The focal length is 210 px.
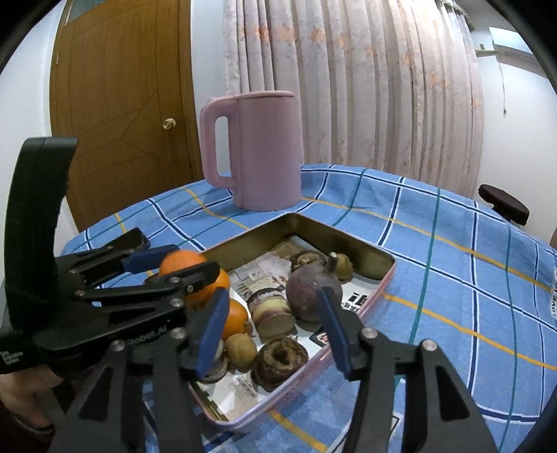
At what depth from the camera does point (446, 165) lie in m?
1.315

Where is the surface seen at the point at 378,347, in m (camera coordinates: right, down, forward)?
(0.040, 0.040, 0.064)

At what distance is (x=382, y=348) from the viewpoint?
63 mm

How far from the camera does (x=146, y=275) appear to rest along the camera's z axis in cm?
23.8

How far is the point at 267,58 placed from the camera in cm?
69.3

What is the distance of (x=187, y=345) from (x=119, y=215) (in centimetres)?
39.6

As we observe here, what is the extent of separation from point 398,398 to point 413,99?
153.5 centimetres

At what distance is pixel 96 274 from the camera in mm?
117

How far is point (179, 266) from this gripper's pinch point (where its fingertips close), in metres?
0.074

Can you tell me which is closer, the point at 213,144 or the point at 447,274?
the point at 447,274

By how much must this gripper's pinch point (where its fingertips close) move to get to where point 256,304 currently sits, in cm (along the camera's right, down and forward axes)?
(-1.4, 1.6, 3.7)

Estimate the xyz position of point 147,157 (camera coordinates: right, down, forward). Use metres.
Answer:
(-0.589, -0.383, 0.828)

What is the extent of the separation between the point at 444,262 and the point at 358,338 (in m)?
0.250

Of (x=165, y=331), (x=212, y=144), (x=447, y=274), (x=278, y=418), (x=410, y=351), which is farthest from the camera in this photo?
(x=212, y=144)

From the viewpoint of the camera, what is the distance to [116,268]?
0.451 ft

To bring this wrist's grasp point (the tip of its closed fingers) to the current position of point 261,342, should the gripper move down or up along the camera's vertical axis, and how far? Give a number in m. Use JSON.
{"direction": "down", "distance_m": 0.050}

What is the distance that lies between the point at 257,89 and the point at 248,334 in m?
0.934

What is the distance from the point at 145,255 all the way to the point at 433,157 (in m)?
1.835

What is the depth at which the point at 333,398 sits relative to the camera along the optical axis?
0.116m

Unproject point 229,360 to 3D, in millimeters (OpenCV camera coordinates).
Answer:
(-34, 97, 148)

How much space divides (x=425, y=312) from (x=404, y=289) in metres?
0.037

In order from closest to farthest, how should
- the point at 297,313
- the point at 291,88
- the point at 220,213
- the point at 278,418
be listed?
1. the point at 278,418
2. the point at 297,313
3. the point at 220,213
4. the point at 291,88

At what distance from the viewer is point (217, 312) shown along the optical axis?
0.313ft

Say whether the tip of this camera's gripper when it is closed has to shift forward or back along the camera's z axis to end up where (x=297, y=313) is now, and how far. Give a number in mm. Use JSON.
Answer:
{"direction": "forward", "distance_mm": 37}

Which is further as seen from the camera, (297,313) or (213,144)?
(213,144)

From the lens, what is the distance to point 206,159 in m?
0.323

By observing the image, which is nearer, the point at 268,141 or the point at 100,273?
the point at 100,273
